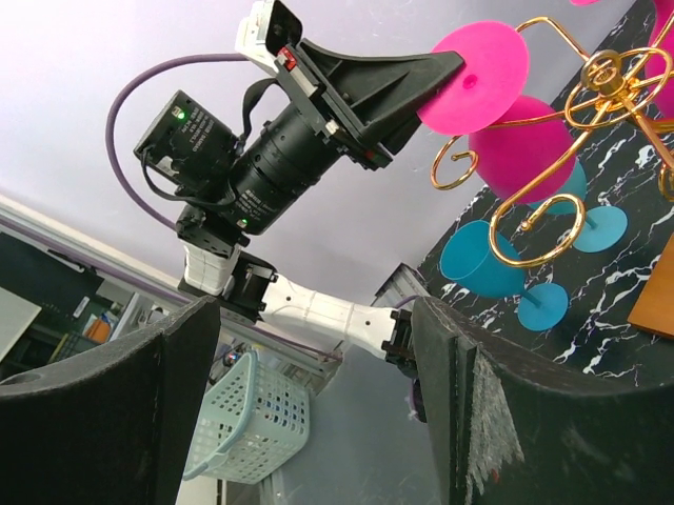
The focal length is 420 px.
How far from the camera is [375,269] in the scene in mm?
899

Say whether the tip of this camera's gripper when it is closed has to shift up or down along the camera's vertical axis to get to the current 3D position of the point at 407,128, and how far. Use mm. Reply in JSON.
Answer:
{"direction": "up", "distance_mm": 108}

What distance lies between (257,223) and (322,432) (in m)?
0.64

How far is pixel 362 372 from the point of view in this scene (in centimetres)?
83.7

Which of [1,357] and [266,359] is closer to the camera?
[266,359]

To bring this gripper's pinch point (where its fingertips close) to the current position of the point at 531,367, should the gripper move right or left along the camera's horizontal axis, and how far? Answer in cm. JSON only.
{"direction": "right", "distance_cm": 4.6}

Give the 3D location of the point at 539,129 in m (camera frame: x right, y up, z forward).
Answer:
(0.148, 0.093, 0.301)

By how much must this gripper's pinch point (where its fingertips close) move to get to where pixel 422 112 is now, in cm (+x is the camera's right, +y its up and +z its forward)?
(6.5, 11.4, 12.9)

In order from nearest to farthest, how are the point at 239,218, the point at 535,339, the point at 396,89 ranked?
the point at 396,89, the point at 239,218, the point at 535,339

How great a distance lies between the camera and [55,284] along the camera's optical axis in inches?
32.46

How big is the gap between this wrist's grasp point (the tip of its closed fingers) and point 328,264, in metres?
0.72

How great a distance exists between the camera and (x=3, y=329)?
9.012 ft

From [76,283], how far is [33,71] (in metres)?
0.42

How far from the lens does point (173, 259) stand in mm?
795

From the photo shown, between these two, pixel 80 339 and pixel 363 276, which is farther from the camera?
pixel 80 339

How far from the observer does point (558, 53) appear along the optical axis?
30.59 inches

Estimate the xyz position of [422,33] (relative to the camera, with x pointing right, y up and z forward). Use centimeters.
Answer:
(14.8, 38.8, 71.4)

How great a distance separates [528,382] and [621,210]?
604mm

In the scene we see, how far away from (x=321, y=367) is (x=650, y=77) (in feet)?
2.68

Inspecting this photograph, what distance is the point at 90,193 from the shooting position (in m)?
0.71

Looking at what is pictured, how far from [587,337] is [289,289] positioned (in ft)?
1.29

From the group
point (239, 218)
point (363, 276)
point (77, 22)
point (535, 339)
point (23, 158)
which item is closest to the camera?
point (239, 218)

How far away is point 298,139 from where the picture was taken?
300mm

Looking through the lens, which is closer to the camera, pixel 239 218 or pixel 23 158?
pixel 239 218

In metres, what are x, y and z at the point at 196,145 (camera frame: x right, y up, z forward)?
(-0.100, 0.078, 0.291)

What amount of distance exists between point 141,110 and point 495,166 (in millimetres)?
592

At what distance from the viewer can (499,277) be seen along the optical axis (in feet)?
1.63
